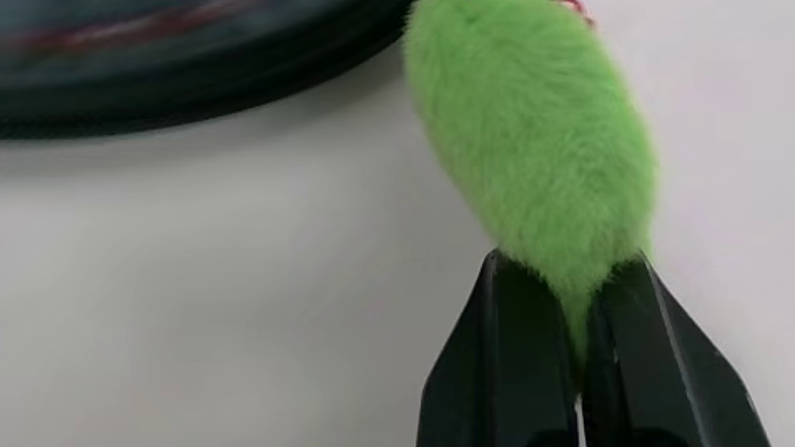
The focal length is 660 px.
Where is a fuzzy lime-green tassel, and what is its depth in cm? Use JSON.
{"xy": [531, 135], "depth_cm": 8.0}
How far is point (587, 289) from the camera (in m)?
0.07
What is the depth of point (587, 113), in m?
0.08
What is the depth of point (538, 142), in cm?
8.0
